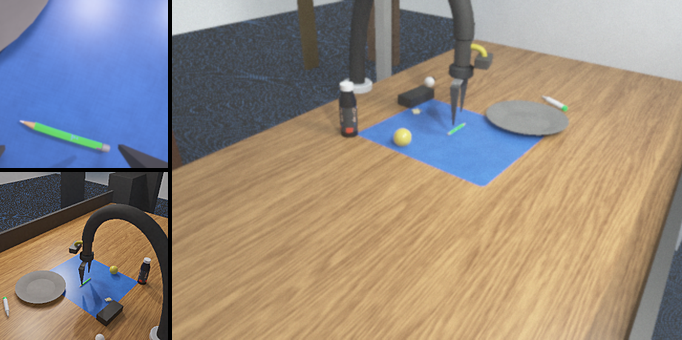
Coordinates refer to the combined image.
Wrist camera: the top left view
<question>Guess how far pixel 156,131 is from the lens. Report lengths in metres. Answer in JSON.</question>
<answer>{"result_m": 0.186}</answer>
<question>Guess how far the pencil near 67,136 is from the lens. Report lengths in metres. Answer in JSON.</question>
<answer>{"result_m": 0.166}</answer>
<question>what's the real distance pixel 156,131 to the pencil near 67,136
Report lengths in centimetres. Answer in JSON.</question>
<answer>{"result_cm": 9.2}</answer>
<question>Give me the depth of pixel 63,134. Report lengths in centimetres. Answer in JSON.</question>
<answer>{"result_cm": 16.5}</answer>
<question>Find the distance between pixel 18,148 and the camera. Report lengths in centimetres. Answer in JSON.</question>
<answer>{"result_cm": 16.6}</answer>
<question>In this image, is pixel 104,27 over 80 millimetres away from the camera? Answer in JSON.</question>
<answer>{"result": true}</answer>
